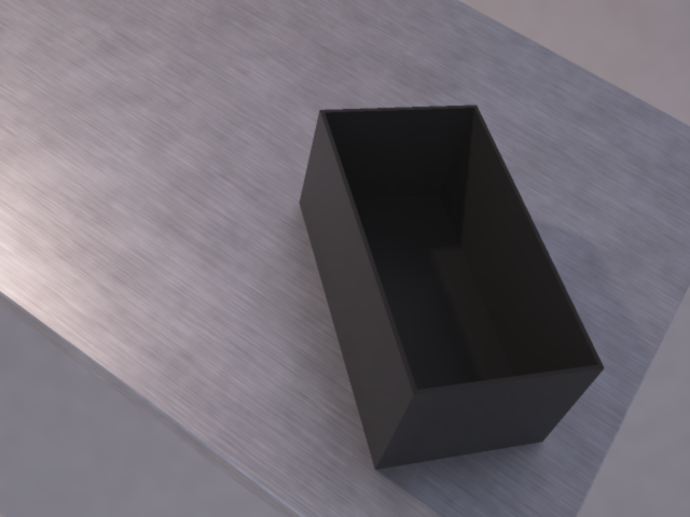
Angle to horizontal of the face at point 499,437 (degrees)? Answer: 90°
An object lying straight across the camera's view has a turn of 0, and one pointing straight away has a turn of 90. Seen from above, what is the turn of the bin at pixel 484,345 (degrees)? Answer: 76°
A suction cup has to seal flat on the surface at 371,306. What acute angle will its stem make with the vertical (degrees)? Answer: 90°
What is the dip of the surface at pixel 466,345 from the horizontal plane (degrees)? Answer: 0°
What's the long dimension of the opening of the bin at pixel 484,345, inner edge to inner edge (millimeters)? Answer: 346 mm
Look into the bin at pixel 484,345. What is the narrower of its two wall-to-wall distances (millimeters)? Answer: 181 mm
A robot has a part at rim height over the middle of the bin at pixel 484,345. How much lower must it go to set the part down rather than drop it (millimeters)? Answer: 150 mm
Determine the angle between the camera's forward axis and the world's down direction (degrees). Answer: 40°
